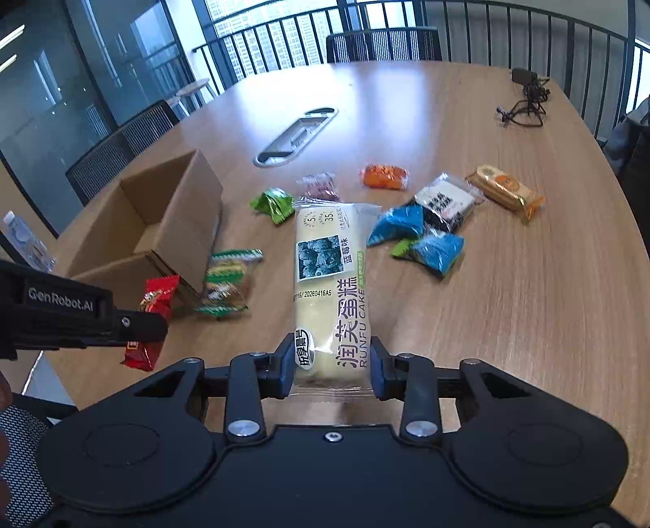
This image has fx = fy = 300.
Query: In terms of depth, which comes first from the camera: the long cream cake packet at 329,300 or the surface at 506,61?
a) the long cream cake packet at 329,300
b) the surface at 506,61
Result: a) the long cream cake packet at 329,300
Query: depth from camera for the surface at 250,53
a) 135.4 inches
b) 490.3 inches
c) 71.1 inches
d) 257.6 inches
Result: c) 71.1 inches
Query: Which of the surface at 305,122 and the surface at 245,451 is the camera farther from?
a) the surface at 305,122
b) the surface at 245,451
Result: a) the surface at 305,122
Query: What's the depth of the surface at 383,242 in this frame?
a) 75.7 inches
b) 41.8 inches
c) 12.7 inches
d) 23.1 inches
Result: c) 12.7 inches
